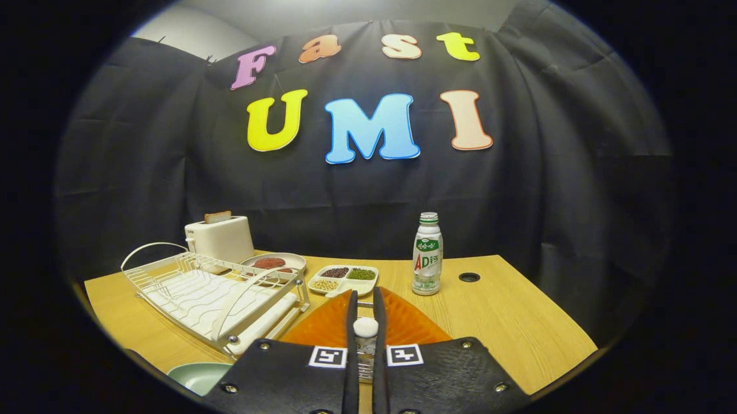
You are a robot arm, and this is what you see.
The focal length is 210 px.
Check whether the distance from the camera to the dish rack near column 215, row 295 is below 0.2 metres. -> no
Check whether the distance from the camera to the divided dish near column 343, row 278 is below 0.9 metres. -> yes
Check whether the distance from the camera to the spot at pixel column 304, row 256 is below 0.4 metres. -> no
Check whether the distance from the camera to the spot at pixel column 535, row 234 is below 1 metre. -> yes
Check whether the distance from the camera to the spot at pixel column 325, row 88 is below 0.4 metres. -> no
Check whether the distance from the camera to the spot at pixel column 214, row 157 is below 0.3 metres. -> no
